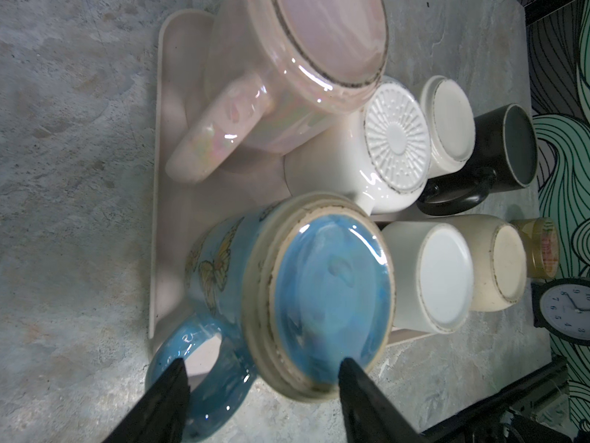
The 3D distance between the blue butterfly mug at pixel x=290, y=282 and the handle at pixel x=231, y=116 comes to seven centimetres.
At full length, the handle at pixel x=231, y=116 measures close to six centimetres.
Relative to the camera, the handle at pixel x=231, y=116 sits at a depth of eleven centimetres.
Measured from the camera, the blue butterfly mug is nine centimetres away.
